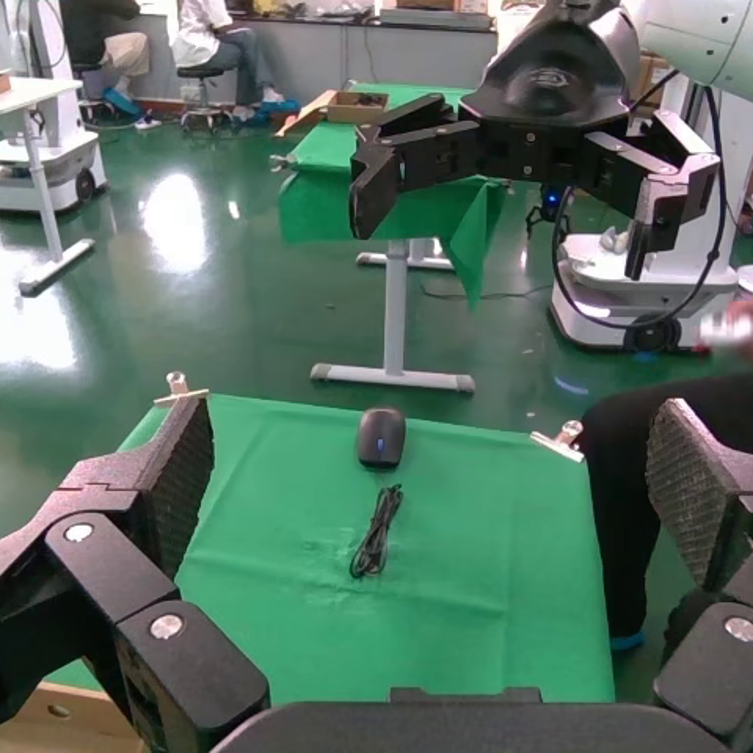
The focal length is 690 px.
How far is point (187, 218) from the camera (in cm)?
365.2
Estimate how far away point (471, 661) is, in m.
0.639
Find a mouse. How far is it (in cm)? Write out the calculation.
Position in the image: (381, 436)
Edge pixels: (381, 408), (381, 468)
Size in the image = 468 - 408 = 60 px
Physical size: about 8.0 cm
Depth = focal length * physical size / size in the image = 690 * 8.0 / 60 = 92.0 cm
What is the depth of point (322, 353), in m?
2.594
